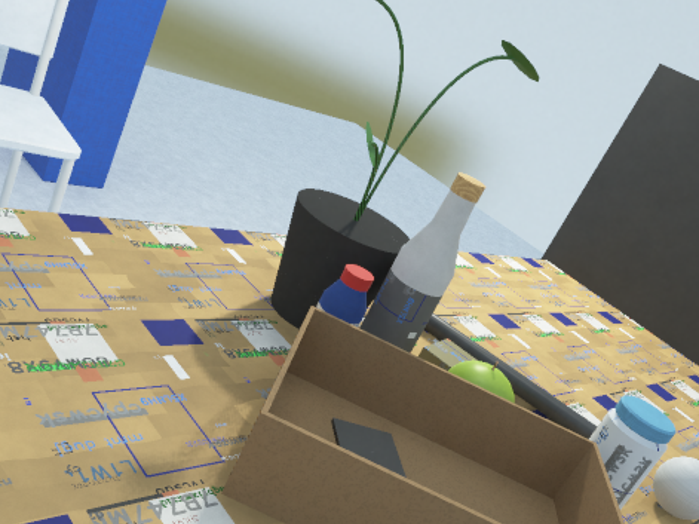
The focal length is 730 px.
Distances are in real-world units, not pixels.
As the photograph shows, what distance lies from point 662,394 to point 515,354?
0.995 ft

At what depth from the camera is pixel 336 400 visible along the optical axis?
2.277ft

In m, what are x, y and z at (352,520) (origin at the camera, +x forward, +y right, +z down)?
(0.510, 0.002, 0.182)

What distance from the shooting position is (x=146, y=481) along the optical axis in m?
0.496

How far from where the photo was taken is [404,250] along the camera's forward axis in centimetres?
73.0

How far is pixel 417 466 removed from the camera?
654 millimetres

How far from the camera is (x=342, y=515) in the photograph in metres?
0.510

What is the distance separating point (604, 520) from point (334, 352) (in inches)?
10.79

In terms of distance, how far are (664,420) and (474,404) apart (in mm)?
179

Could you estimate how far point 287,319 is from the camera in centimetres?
80.0

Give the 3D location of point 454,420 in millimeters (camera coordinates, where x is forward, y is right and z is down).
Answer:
(695, 101, 152)

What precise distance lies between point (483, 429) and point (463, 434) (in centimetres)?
1.9

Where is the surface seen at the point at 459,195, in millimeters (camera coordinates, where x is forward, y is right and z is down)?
(702, 105, -64)

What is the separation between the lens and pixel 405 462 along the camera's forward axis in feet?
2.138

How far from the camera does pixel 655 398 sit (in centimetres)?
111.7

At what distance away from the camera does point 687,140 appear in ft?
4.695
